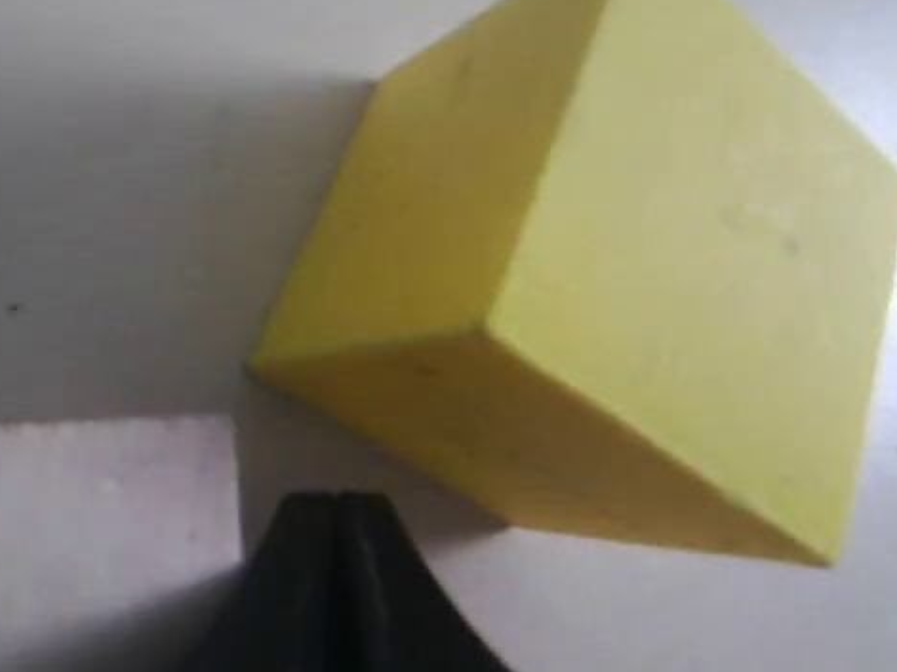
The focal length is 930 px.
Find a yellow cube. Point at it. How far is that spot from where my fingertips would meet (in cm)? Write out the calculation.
Where the fingertips would meet: pixel (346, 563), depth ≈ 12.0 cm
Yellow cube: pixel (589, 284), depth ≈ 10.2 cm
Forward = object depth - fingertip depth = 10.2 - 12.0 = -1.8 cm
Right of the fingertips ≈ 2.6 cm
Down from the fingertips ≈ -3.5 cm
Straight-line distance = √(forward² + right² + down²) = √((-1.8)² + 2.6² + (-3.5)²) = 4.7 cm
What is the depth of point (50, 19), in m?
0.138
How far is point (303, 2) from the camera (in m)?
0.161
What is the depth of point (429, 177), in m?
0.126
